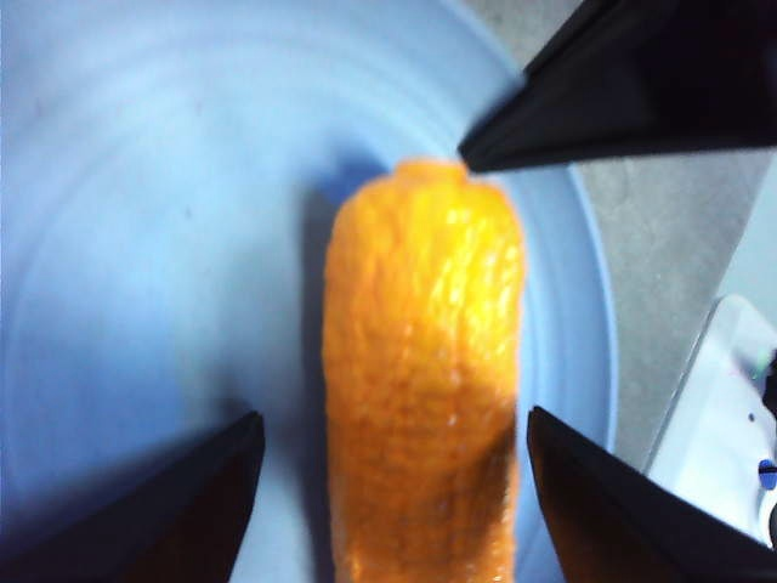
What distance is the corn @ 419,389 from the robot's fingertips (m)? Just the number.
0.016
